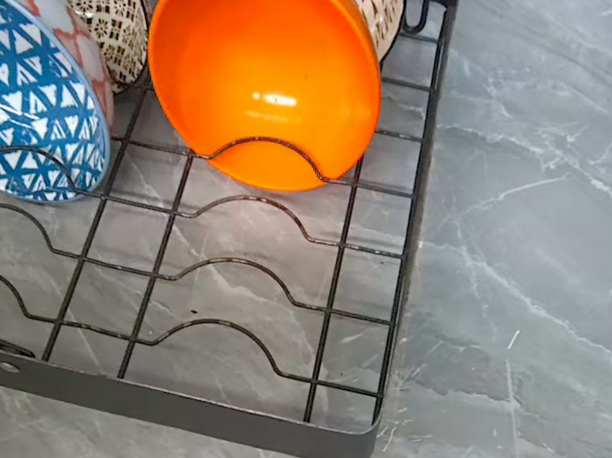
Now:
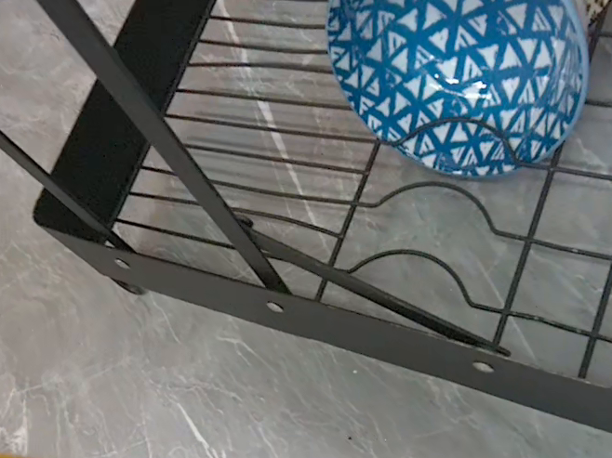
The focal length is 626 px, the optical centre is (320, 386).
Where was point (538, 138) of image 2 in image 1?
[90, 170]
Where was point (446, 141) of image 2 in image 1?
[18, 167]
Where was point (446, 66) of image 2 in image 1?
[12, 98]
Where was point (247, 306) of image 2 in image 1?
out of view
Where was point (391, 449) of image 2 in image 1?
out of view
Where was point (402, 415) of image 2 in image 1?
out of view
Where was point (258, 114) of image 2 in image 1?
out of view
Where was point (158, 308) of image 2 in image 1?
out of view
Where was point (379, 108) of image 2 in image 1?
out of view
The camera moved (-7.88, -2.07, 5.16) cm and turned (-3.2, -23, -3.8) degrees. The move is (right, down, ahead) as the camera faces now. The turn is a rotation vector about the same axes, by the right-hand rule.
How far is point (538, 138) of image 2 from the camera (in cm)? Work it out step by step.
In image 1: (90, 170)
Lens distortion: small, but non-square pixels can throw off triangulation
Depth ~ 29.2 cm
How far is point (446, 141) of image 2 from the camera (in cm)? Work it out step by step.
In image 1: (18, 167)
Lens distortion: small, but non-square pixels can throw off triangulation
Depth ~ 32.8 cm
